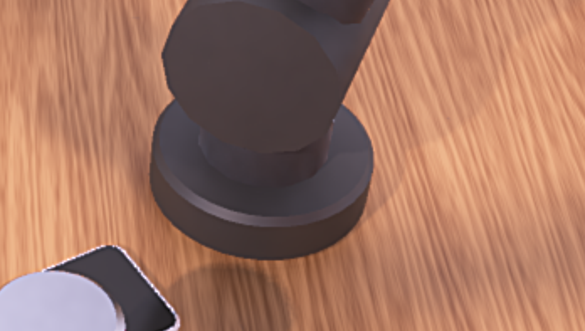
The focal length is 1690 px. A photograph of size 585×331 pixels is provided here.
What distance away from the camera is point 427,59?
3.640 ft

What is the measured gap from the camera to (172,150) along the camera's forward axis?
968mm

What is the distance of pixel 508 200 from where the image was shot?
1.02m

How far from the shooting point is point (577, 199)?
1.03 m

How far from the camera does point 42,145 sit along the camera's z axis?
3.312ft

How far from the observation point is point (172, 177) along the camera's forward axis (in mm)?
954

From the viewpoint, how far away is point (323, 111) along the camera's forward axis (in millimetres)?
881

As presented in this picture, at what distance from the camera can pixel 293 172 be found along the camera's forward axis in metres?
0.95
